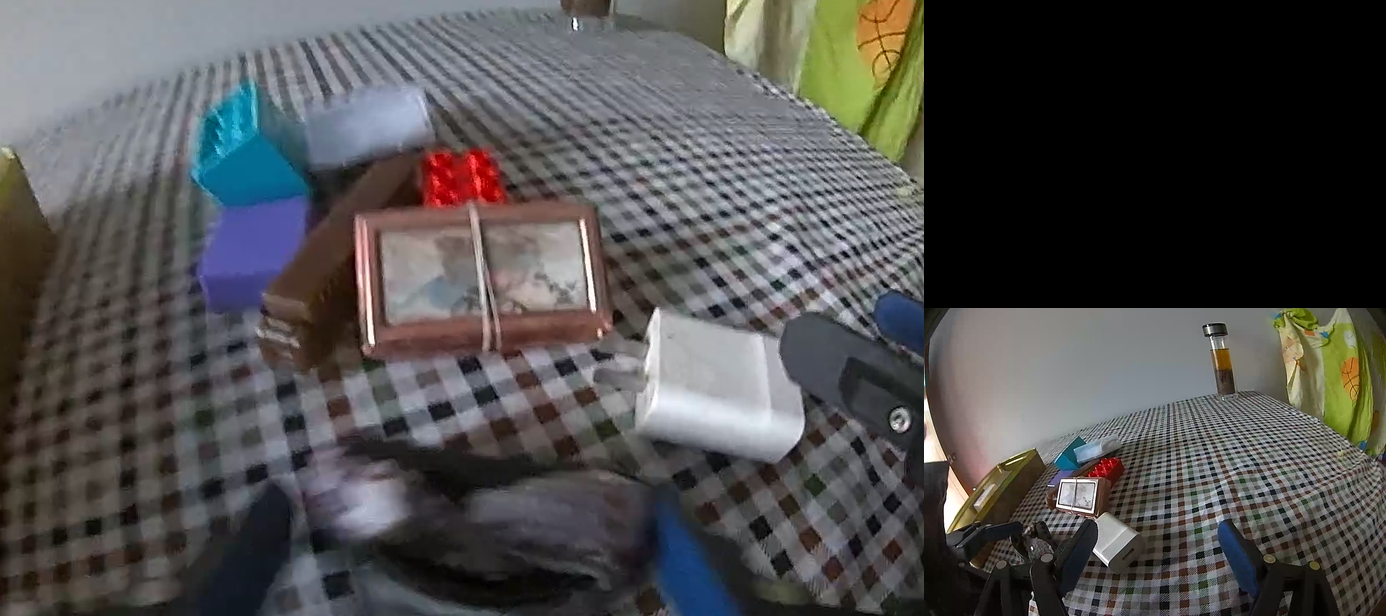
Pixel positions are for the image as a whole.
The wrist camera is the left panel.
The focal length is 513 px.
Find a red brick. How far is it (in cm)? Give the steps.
Location: (463, 178)
Opposite edges: (422, 180), (499, 174)
Span in pixels = sqrt((499 - 422)^2 + (180 - 174)^2) = 77 px
Real span ≈ 2.9 cm
Distance from the camera = focal length * real span / span in pixels = 513 * 2.9 / 77 = 19.3 cm
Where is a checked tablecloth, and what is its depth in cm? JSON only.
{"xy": [649, 156], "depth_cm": 24.6}
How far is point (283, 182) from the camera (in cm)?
17.4
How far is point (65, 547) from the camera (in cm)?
10.5
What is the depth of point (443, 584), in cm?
8.8
